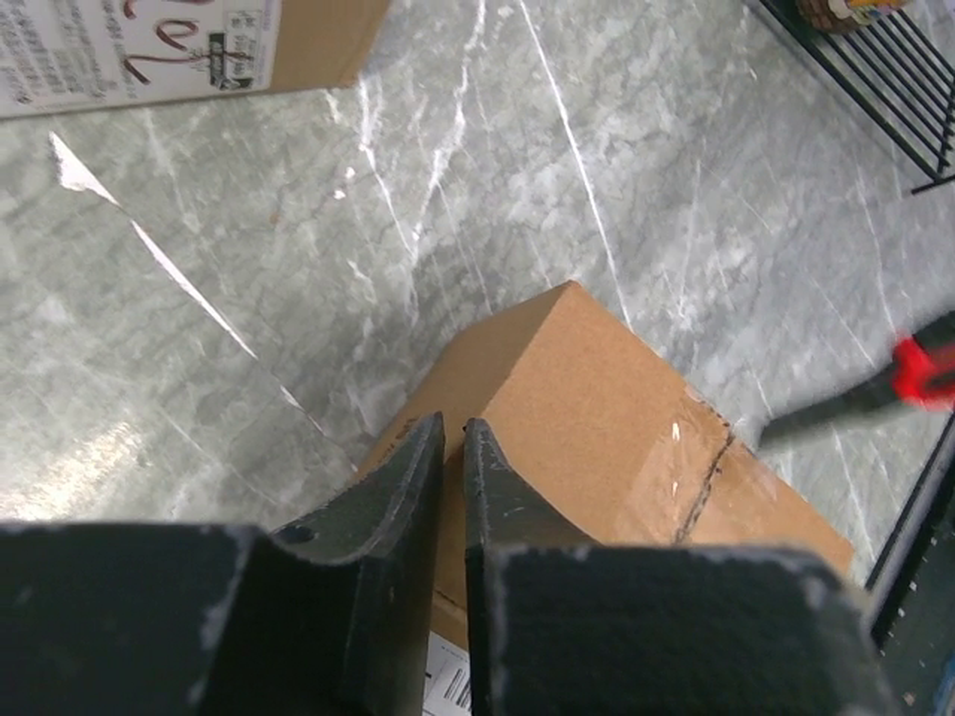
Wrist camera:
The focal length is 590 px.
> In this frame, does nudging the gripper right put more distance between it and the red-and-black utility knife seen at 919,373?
No
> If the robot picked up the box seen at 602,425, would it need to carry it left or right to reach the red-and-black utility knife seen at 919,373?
right
